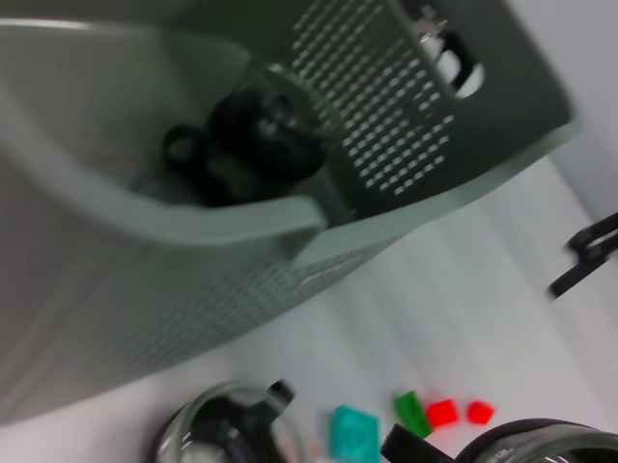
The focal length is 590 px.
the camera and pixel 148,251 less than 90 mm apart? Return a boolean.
false

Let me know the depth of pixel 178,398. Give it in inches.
about 12.6 in

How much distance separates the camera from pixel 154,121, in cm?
about 41.3 cm

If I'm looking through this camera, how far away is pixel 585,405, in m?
about 0.575 m

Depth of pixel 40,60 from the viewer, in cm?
about 37.8 cm

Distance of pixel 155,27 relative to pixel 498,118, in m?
about 0.263 m

